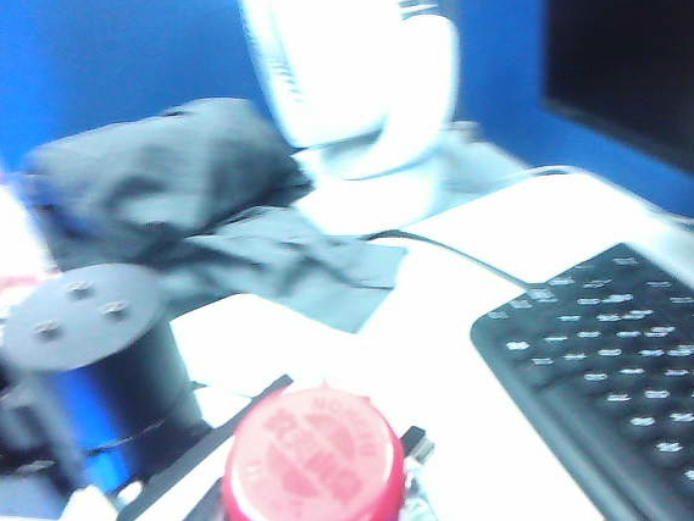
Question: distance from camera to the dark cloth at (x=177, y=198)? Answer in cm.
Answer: 49.5 cm

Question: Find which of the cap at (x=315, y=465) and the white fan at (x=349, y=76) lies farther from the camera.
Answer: the white fan

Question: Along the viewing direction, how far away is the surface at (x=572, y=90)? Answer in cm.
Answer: 37.3 cm

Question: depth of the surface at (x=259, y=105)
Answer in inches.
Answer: 27.1 in

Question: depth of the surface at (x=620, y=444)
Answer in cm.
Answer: 30.7 cm

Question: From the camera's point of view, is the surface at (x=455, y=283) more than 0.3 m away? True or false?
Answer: true

